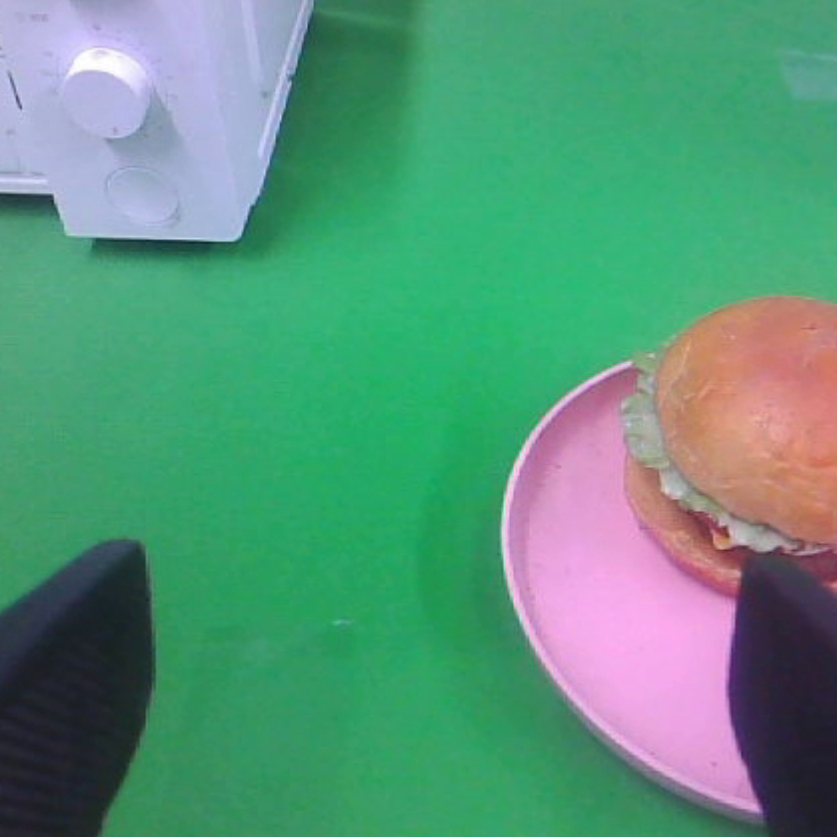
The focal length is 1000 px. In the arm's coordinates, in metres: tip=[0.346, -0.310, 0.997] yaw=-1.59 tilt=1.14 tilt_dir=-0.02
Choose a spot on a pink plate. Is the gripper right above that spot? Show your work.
Pink plate: pixel (610, 636)
Spot straight below the gripper: below the image
Offset right in the image ~ 0.070 m
Offset up in the image ~ 0.125 m
Image right, in the arm's axes = (cos(yaw), sin(yaw)) = (cos(-1.59), sin(-1.59)) = (-0.019, -1.000)
Image up, in the arm's axes = (-sin(yaw), cos(yaw)) = (1.000, -0.019)
Move = offset right * image right + offset up * image up = 0.070 * (-0.019, -1.000) + 0.125 * (1.000, -0.019) = (0.124, -0.072) m
Target = tip + move = (0.346, -0.310) + (0.124, -0.072) = (0.470, -0.382) m
Length of the move = sqrt(0.124**2 + (-0.072)**2) = 0.143 m
Lined up (within 0.02 m)? 0.143 >= 0.02, so no
